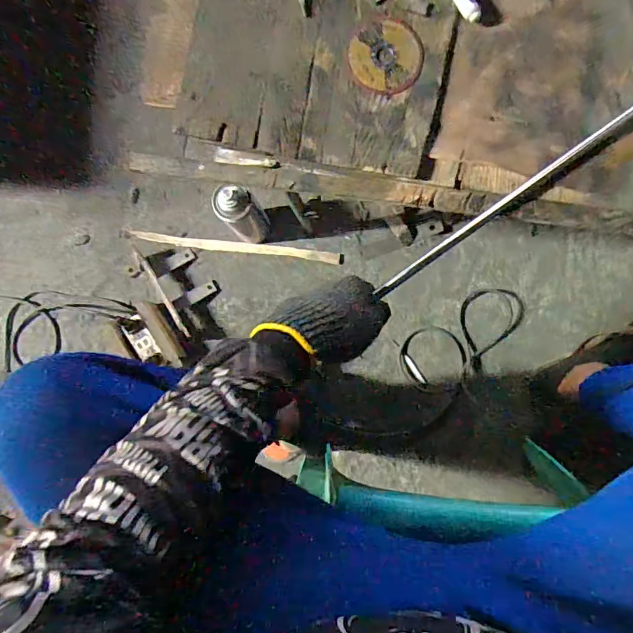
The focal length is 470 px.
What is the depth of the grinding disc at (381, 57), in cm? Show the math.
Edges: (385, 18), (385, 95)
True size ≈ 7.4 cm
Apparent size = 95 - 18 = 77 px
Depth = focal length × true size / apparent size = 470 × 7.4 / 77 = 45.2 cm
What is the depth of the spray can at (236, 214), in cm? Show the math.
Edges: (216, 188), (269, 237)
True size ≈ 11.9 cm
Apparent size = √((269 - 216)² + (237 - 188)²) = 72 px
Depth = focal length × true size / apparent size = 470 × 11.9 / 72 = 77.7 cm
